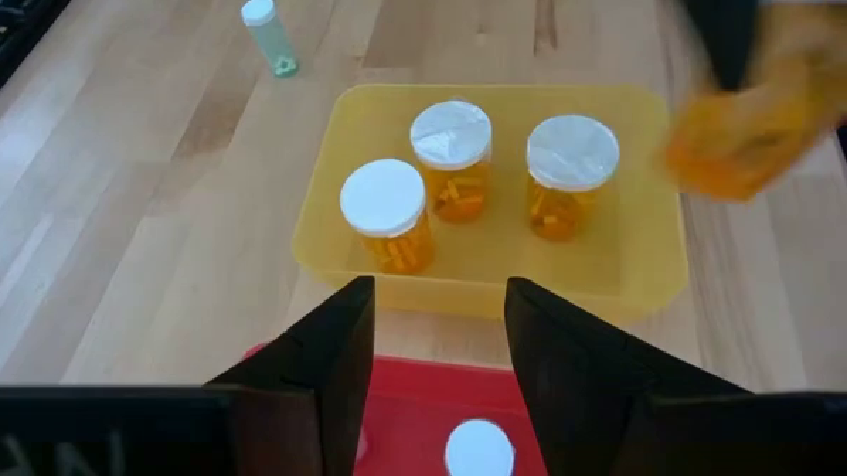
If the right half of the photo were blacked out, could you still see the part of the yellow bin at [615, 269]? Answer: No.
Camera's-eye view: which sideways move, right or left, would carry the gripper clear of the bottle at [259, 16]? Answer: Right.
